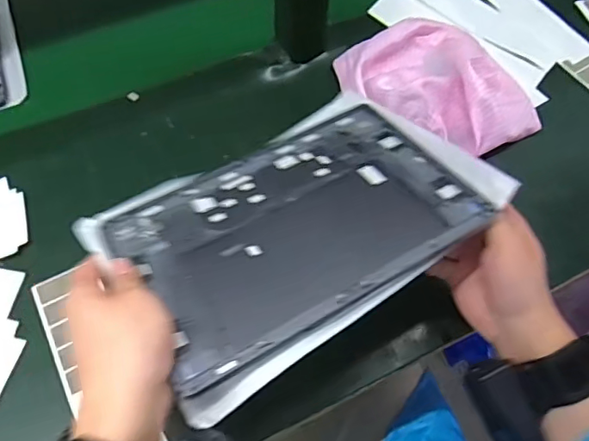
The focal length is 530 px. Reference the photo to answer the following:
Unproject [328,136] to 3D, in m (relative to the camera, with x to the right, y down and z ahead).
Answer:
(0.030, -0.074, 0.464)

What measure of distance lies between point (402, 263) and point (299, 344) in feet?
0.302

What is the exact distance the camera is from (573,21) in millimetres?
697

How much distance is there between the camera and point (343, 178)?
430 millimetres

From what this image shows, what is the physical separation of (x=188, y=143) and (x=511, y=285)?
1.139 feet

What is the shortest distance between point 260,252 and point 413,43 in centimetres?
37.8

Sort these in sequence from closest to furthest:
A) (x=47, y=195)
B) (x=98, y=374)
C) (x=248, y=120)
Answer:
(x=98, y=374) → (x=47, y=195) → (x=248, y=120)

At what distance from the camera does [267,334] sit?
0.340 meters

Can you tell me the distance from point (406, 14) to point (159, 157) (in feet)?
1.158

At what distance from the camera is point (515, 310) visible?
0.386m

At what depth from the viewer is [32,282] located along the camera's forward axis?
479mm

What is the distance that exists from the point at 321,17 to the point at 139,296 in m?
0.385

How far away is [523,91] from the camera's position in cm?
59.9

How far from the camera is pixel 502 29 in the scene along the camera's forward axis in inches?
26.01

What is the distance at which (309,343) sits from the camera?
1.123 ft

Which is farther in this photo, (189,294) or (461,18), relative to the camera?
(461,18)

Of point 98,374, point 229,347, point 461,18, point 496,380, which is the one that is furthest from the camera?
point 461,18

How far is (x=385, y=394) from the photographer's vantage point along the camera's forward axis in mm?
670

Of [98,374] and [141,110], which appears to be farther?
[141,110]

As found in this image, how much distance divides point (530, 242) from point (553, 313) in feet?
0.178

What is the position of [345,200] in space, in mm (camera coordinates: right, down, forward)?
(40, -16, 415)

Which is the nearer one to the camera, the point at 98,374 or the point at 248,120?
the point at 98,374

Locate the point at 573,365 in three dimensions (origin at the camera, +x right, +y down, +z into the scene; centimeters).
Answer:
(20.1, 10.4, 37.7)
